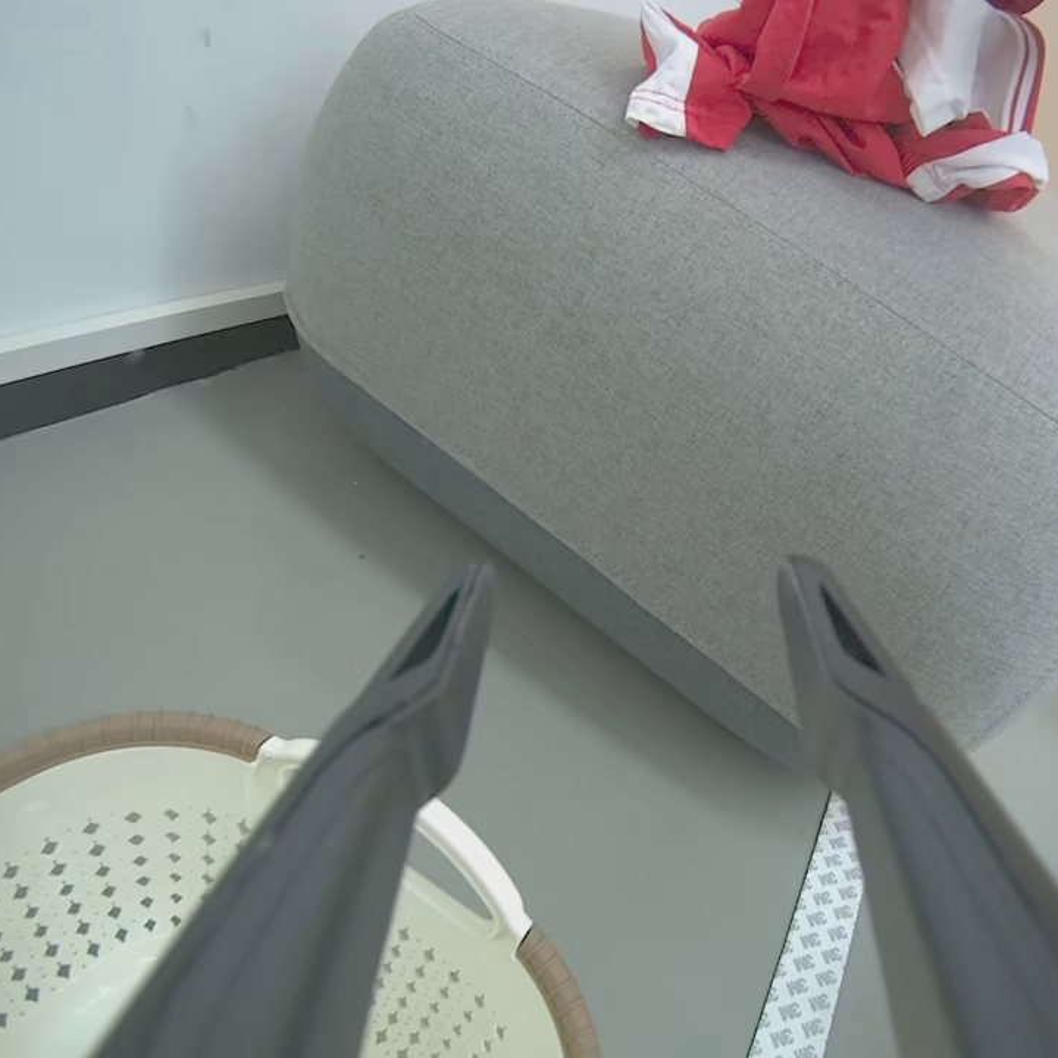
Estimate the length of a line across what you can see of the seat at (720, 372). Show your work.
Real span: about 30.9 cm
Edge pixels: (610, 637), (811, 155)
Span in pixels = sqrt((811 - 610)^2 + (637 - 155)^2) = 522 px
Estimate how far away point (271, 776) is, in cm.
25.5
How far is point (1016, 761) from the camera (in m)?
0.628
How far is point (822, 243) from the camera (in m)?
0.364
